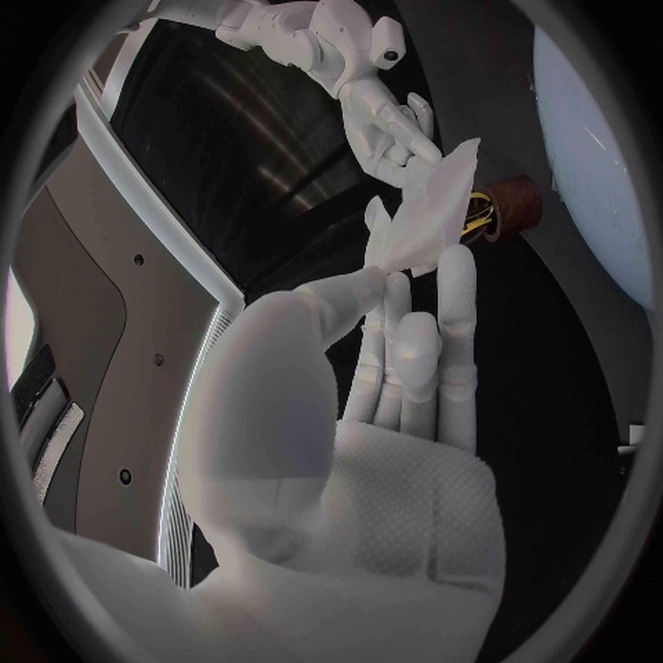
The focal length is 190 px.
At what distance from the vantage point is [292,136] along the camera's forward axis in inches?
30.35

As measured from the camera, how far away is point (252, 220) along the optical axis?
1125 millimetres

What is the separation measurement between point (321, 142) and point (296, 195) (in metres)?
0.30

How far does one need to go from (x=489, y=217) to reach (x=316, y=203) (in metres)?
1.00

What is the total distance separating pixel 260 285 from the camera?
1.50 m

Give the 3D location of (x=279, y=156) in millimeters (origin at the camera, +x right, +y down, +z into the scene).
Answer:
(-298, -789, 846)

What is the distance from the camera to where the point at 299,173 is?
91.3 cm

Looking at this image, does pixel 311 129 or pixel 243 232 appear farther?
pixel 243 232

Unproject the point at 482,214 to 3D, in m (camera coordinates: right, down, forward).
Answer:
(0.251, -0.160, 0.233)

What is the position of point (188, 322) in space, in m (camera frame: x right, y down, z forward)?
(-1.065, -0.066, 1.141)

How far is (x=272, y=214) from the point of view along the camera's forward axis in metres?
1.09

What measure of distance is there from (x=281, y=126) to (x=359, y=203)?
1.868ft

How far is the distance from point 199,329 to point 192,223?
68.3cm

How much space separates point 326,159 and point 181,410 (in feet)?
5.13

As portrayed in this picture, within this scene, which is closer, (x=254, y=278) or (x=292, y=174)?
(x=292, y=174)

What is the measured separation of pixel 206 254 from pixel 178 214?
1.200 feet

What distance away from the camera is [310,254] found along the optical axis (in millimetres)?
1203

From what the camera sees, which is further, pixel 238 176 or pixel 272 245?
pixel 272 245

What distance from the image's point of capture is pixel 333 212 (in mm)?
1069

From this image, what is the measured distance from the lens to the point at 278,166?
886 millimetres

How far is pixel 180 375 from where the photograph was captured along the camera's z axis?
1.05m
